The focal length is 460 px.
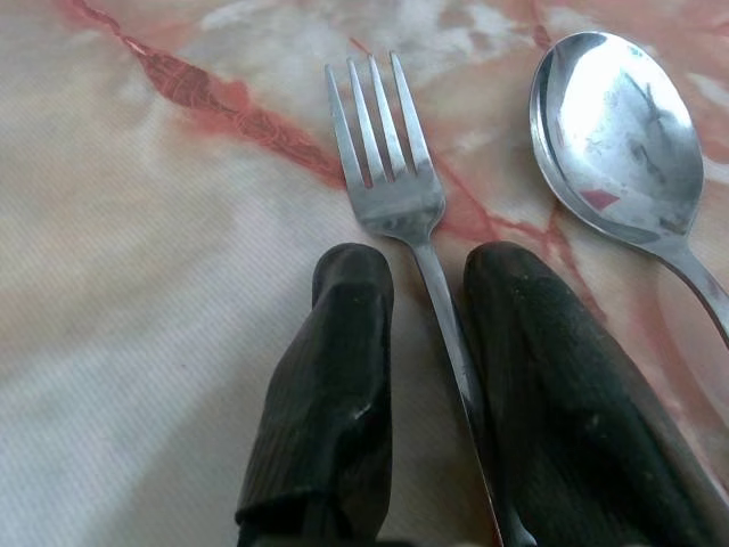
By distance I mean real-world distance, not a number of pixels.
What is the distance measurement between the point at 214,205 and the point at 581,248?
3.74 inches

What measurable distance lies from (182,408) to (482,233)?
0.081m

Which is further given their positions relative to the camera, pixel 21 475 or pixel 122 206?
pixel 122 206

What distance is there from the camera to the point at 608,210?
0.113 m

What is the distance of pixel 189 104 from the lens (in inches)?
5.67

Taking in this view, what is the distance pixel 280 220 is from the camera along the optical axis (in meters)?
0.120

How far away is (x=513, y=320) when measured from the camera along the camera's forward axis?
77 mm

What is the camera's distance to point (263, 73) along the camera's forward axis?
14.9 cm

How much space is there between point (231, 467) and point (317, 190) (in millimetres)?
70

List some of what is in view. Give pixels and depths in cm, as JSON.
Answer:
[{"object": "spoon", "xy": [611, 141], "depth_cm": 11.8}, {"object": "fork", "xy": [387, 181], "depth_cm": 12.4}]

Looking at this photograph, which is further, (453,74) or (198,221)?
(453,74)

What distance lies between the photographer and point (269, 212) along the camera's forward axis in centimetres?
12.1

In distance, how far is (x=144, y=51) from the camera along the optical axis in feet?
0.519

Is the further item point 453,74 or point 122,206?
point 453,74

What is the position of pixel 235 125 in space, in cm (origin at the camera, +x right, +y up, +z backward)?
(-3.8, 4.2, -13.8)

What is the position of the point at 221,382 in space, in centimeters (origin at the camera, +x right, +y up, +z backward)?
(-3.0, -2.6, -9.9)

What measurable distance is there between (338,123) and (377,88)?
1.8 centimetres

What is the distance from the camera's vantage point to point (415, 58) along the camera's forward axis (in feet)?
0.490
